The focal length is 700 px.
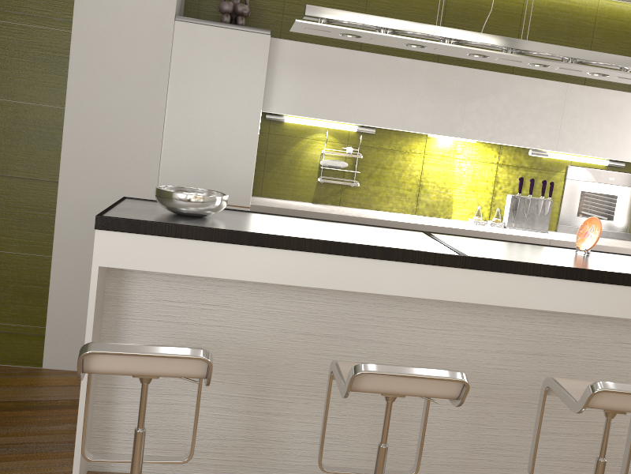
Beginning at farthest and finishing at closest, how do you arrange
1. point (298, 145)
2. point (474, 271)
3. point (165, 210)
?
point (298, 145)
point (165, 210)
point (474, 271)

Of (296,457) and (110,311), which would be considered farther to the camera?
(296,457)

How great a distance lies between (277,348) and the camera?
306cm

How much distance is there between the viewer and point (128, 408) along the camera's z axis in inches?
120

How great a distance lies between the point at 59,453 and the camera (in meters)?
3.18

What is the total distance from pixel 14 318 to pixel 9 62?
1.43 metres

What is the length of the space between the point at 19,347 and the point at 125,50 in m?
1.79

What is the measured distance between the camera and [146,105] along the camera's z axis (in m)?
3.94

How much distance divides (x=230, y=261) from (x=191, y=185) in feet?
4.53

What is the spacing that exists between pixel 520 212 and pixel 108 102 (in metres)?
2.68

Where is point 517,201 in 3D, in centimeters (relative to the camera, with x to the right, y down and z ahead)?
(134, -24, 460)

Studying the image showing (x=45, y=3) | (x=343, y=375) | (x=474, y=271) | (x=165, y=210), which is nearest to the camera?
(x=343, y=375)

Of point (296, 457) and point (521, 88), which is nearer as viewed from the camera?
point (296, 457)

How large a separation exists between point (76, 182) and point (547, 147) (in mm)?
2855

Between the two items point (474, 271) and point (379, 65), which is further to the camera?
point (379, 65)

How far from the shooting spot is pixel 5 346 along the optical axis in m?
4.07

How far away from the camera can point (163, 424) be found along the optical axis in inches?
121

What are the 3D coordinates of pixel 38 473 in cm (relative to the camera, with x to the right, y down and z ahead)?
(-116, 98, 299)

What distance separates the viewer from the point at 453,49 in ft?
9.79

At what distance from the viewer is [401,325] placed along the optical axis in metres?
3.11

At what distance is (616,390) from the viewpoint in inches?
91.8

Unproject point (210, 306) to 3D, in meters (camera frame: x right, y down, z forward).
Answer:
(-0.44, 0.30, 3.00)

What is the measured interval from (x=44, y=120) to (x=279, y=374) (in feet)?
6.54
